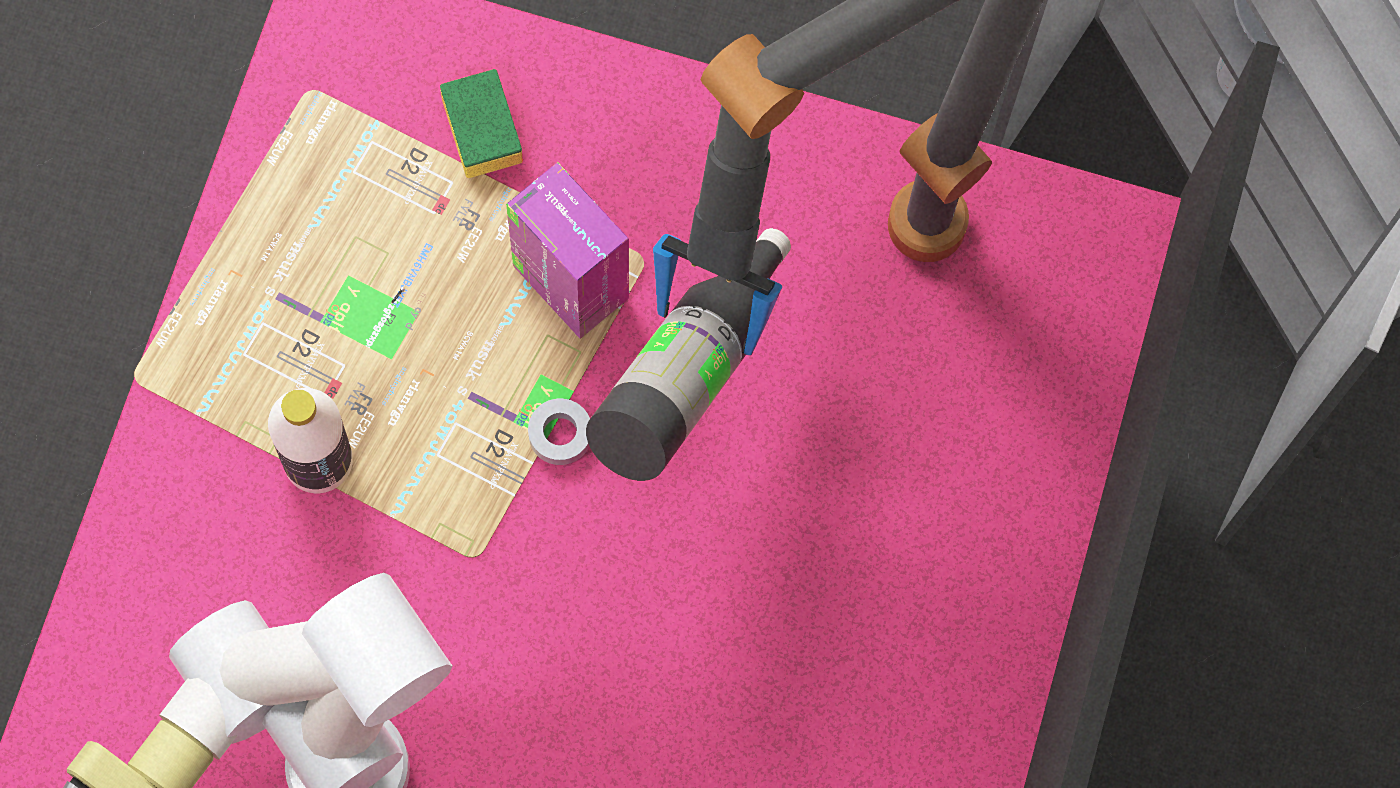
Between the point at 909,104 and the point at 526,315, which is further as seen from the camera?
the point at 909,104

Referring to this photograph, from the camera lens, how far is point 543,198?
2.757m

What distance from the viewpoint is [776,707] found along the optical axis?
280.8 centimetres

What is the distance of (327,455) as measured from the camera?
9.025ft

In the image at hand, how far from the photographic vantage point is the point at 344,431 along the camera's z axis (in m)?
2.778

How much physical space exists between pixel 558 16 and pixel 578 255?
1.164 metres

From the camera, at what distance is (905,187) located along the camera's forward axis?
2922mm

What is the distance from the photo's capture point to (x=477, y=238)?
9.609 feet

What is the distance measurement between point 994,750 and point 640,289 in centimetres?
55.3

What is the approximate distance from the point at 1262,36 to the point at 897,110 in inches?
20.32

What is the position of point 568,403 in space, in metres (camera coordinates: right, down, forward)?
(-0.124, 0.009, 2.864)

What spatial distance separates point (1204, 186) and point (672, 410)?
0.538 meters

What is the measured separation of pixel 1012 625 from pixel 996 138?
3.305 ft

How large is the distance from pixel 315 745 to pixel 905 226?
77.2cm

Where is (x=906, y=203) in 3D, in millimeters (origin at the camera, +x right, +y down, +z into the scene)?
(198, -183, 2915)

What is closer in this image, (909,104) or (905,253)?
(905,253)

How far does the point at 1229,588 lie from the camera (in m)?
3.656

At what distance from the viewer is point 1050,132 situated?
381.9 centimetres

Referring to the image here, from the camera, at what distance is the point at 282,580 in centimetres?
283.1

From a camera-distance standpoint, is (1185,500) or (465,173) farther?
(1185,500)

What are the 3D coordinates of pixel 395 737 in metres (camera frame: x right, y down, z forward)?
(-0.276, 0.311, 2.756)
